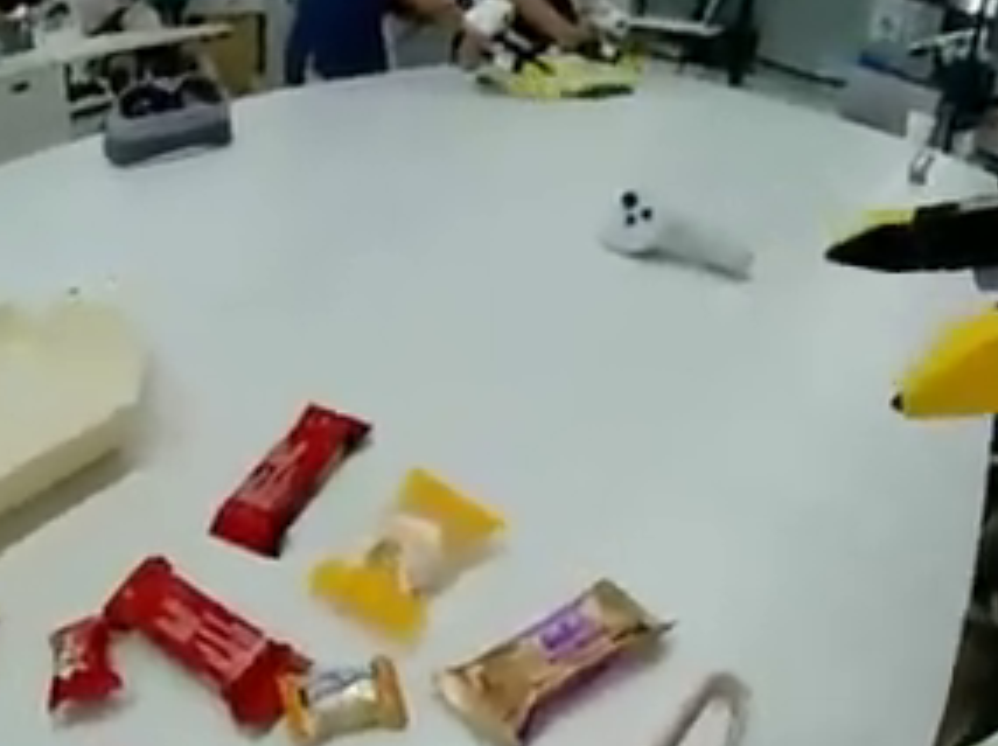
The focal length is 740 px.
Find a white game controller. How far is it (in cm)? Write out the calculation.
Location: (639, 229)
Endpoints: (608, 213), (744, 278)
Size in the image = √((744 − 608)² + (278 − 213)²) = 151 px
Actual size ≈ 12.7 cm
Distance from the camera = focal length × actual size / size in the image = 740 × 12.7 / 151 = 62.2 cm
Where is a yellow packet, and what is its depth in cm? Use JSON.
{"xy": [439, 530], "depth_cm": 29.6}
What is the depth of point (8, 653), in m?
0.24
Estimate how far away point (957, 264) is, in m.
0.28
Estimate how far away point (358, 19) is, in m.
1.32
